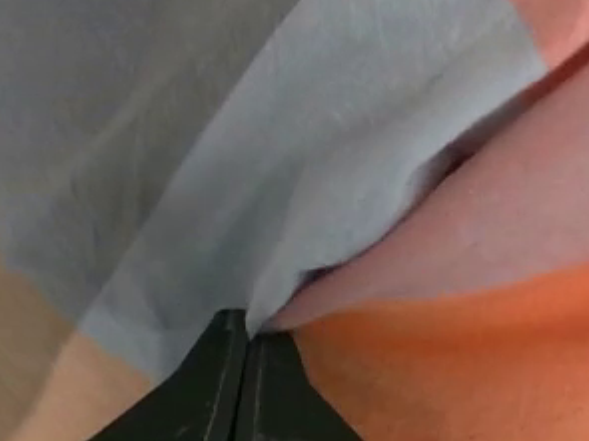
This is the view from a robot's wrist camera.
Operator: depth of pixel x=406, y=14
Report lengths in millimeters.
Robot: 133 mm
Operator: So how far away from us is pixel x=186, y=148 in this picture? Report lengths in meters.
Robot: 0.150 m
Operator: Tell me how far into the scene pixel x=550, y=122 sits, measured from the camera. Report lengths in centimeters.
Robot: 13.8 cm
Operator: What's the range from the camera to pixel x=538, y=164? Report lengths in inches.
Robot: 5.4 in
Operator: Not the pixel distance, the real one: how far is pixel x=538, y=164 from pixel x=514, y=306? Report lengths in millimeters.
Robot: 27 mm
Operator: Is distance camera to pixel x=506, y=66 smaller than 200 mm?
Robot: Yep
